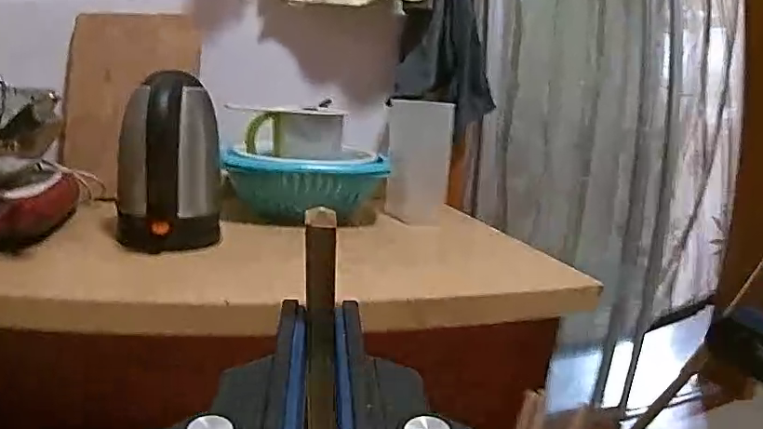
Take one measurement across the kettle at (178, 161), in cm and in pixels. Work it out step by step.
Actual size ~ 13.6 cm
Endpoints: (118, 161), (218, 161)
Size in the image = 218 - 118 = 100 px
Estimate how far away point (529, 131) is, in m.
1.56
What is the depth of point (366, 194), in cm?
93.3
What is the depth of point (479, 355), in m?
0.68
